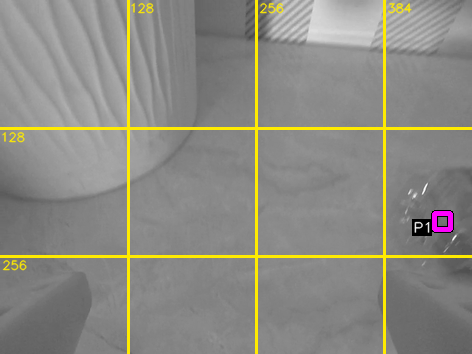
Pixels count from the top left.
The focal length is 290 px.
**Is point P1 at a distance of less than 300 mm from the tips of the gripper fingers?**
yes

